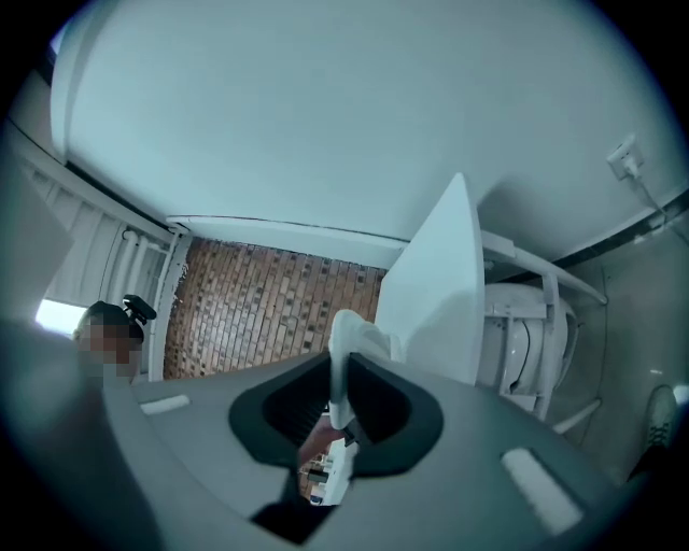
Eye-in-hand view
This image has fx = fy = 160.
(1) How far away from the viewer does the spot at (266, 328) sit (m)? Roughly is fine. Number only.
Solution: 1.01
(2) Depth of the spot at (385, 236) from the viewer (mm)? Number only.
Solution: 642
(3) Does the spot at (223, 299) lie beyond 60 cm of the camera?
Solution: Yes
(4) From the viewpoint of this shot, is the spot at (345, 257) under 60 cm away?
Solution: No
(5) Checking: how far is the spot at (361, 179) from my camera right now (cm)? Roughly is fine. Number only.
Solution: 39
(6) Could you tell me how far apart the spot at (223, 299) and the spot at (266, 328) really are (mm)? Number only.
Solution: 443
